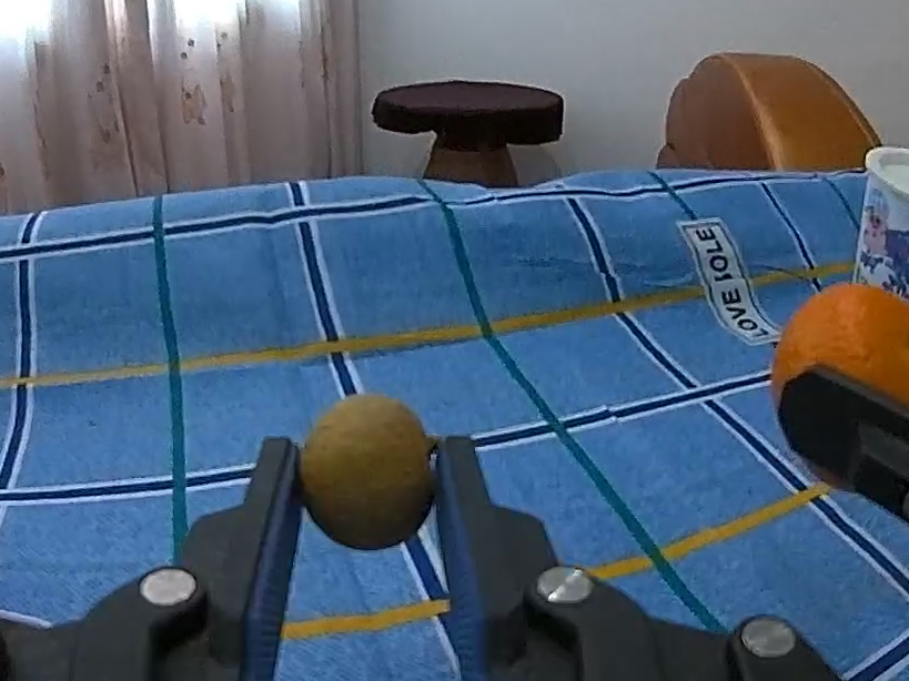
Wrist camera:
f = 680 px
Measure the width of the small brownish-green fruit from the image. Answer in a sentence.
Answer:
To grasp the small brownish-green fruit, the gripper must open about 22 millimetres.
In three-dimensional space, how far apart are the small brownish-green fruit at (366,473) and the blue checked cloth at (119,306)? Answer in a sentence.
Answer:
The small brownish-green fruit and the blue checked cloth are 257 millimetres apart.
